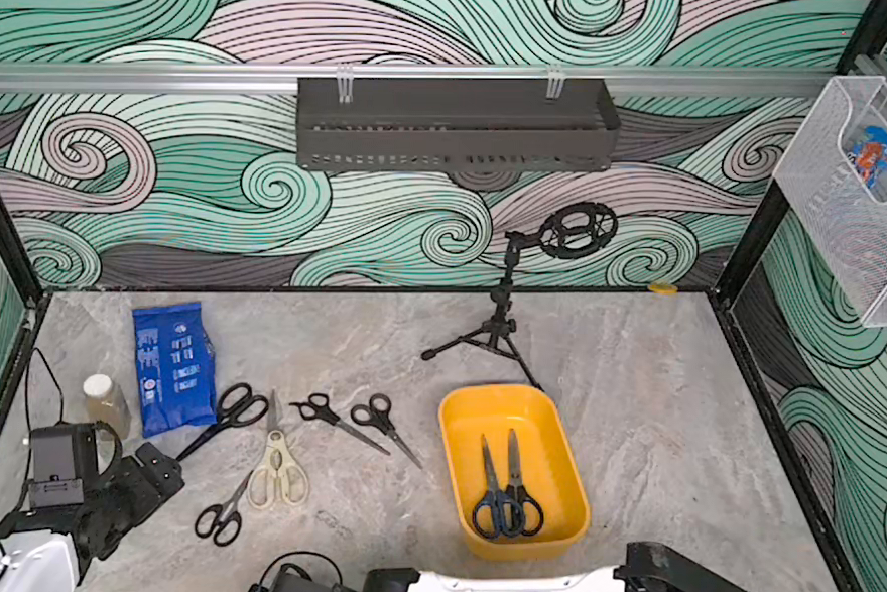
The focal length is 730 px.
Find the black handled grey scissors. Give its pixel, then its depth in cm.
(223, 523), 95.9 cm
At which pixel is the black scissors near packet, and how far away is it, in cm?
(237, 406), 107.9 cm
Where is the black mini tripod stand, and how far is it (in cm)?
(565, 231), 95.3 cm
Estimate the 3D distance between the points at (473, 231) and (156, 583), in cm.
71.9
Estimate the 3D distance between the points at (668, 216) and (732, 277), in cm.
17.1
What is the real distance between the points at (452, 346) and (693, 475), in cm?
38.4
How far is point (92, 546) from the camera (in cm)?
65.9
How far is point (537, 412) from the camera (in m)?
1.024
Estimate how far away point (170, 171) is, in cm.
111.4
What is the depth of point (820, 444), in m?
1.046
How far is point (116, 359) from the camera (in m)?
1.147
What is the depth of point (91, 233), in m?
1.189
